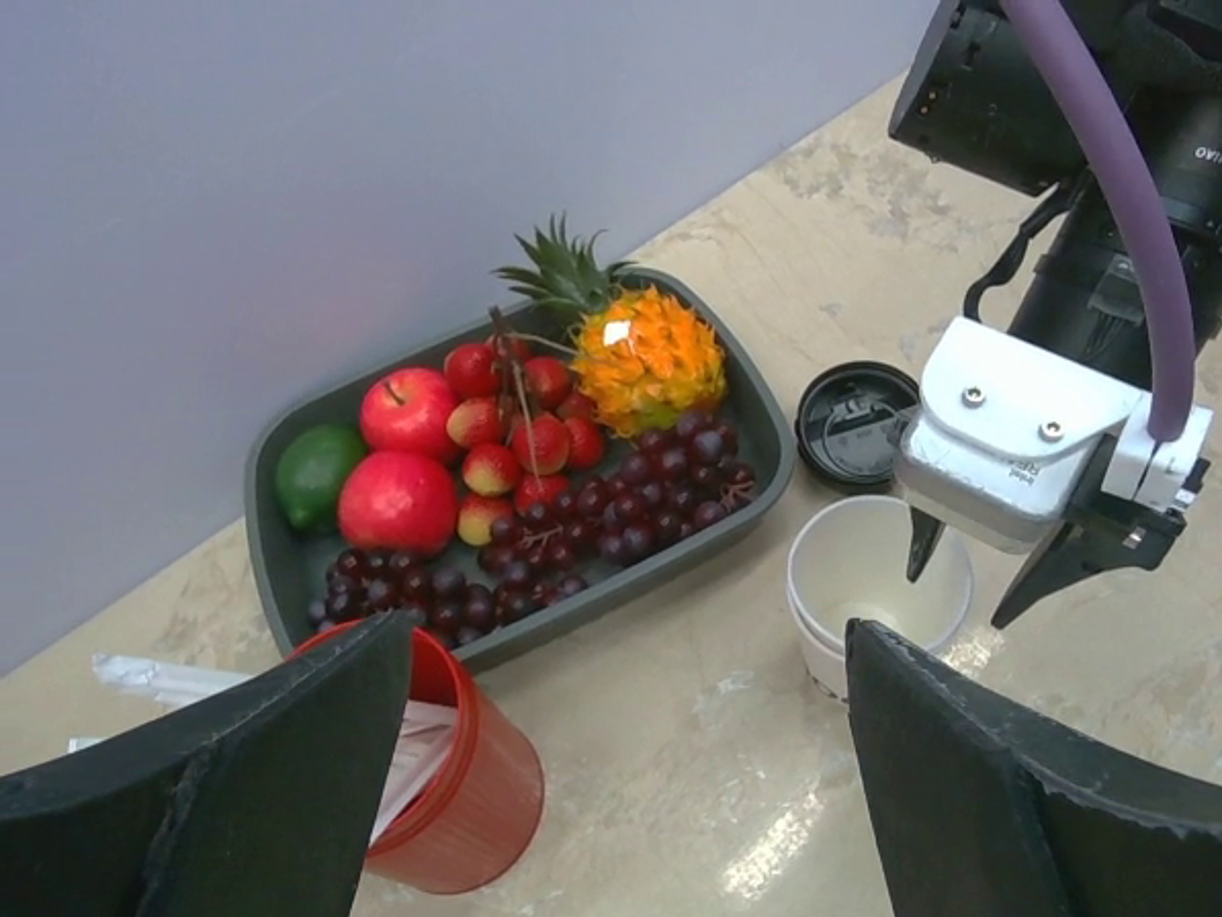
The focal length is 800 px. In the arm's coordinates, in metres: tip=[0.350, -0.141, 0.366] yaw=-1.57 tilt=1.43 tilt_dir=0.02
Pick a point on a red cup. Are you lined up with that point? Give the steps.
Red cup: pixel (471, 823)
Going straight down, the gripper lands at: (742, 892)
Gap right in the picture ≈ -0.124 m
Gap up in the picture ≈ 0.021 m
Picture right, in the arm's axes = (cos(yaw), sin(yaw)) = (cos(-1.57), sin(-1.57)) = (0.001, -1.000)
Picture up, in the arm's axes = (-sin(yaw), cos(yaw)) = (1.000, 0.001)
Move = gap right × picture right + gap up × picture up = -0.124 × (0.001, -1.000) + 0.021 × (1.000, 0.001) = (0.021, 0.124) m
Goal = tip + move = (0.350, -0.141) + (0.021, 0.124) = (0.371, -0.017) m
Distance to move = √(0.021² + 0.124²) = 0.126 m
Lined up (within 0.02 m)? 0.126 ≥ 0.02, so no
